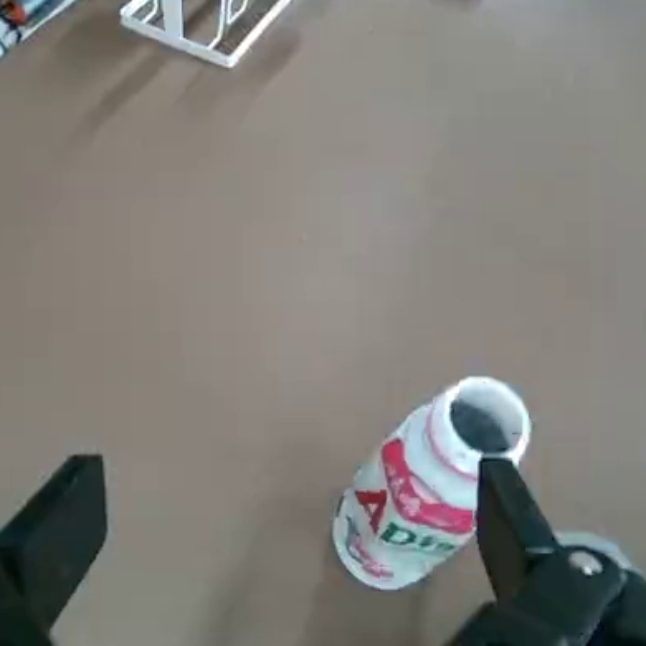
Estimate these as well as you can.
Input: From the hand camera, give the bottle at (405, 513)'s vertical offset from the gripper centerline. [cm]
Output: In the gripper frame, the vertical correction needed to align with the bottle at (405, 513) is 7.9 centimetres down.
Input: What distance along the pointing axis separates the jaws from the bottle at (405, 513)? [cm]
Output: The approach depth from the fingertips to the bottle at (405, 513) is about 12.2 centimetres.
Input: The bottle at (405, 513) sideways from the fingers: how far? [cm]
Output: Measured sideways from the fingers, the position of the bottle at (405, 513) is 4.0 centimetres right.
